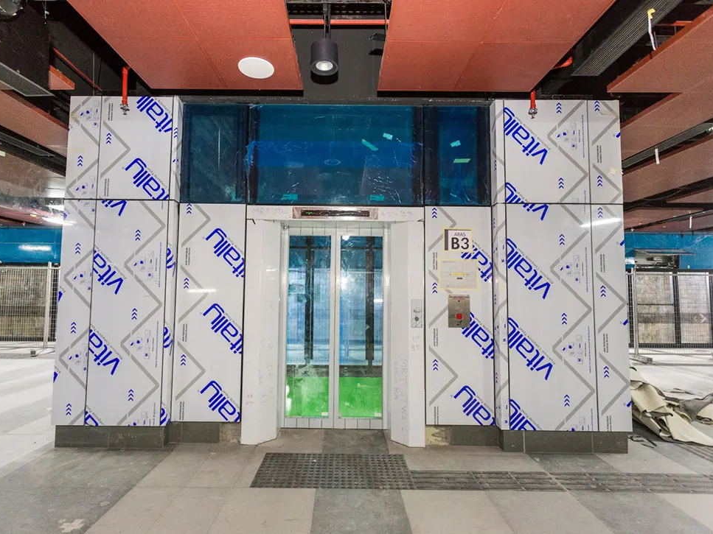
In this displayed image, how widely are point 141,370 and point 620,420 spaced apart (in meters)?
5.03

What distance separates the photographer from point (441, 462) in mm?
3749

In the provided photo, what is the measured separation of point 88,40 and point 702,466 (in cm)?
751

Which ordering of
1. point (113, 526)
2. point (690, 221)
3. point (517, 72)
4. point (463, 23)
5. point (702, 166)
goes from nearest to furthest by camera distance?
point (113, 526) < point (463, 23) < point (517, 72) < point (702, 166) < point (690, 221)

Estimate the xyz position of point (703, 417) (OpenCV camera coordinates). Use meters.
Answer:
(4.68, 2.05, 5.38)

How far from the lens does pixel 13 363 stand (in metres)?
8.52

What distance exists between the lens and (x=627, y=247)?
11828 mm

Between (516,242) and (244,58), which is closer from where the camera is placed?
(244,58)

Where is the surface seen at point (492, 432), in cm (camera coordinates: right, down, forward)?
(147, 179, 421)

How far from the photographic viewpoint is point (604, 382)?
413cm

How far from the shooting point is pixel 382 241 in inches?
189

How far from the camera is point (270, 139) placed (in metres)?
4.40

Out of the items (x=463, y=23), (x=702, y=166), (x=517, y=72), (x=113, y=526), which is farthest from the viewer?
(x=702, y=166)

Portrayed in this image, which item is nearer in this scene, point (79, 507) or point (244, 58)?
point (79, 507)

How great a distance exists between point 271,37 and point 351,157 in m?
1.49

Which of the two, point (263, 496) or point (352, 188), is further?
point (352, 188)

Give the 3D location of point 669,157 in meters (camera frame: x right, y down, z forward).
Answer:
(4.60, -1.62, 5.84)

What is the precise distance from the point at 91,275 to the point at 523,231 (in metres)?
4.68

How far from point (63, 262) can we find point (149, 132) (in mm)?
1682

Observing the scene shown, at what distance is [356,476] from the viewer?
11.3ft

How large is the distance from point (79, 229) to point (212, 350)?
6.37 feet

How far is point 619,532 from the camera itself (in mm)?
2734

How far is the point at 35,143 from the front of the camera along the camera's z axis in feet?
18.1
